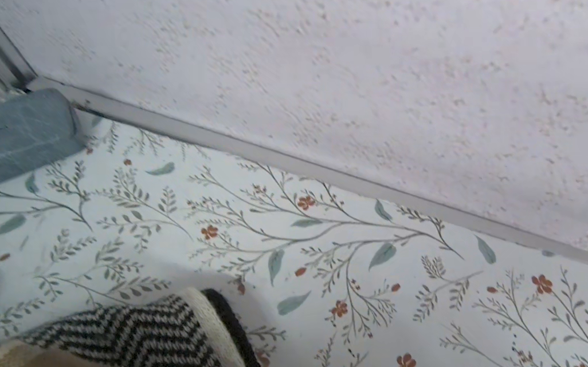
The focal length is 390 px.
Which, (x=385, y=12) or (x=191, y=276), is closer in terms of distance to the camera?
(x=385, y=12)

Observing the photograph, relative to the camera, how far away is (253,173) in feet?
1.410

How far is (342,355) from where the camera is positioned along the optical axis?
307mm

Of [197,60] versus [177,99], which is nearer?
[197,60]

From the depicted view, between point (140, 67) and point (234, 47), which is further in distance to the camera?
point (140, 67)

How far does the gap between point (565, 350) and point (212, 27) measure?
0.409 m

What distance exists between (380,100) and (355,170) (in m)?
0.099

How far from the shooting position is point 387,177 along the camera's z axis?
41.2 cm

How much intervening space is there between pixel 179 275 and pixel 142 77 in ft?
0.730

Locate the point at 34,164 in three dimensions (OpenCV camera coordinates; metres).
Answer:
(-0.250, -0.014, 0.463)

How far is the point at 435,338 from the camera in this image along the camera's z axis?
300mm

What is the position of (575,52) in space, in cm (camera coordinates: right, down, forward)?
(19.3, -8.6, 23.6)

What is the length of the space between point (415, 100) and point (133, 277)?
29.1cm

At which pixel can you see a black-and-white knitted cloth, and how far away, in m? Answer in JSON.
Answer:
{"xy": [150, 334], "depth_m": 0.301}

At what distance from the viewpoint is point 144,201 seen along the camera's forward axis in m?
0.428

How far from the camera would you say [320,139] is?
425 mm

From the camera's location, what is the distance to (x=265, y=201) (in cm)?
40.7

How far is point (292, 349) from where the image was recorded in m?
0.318
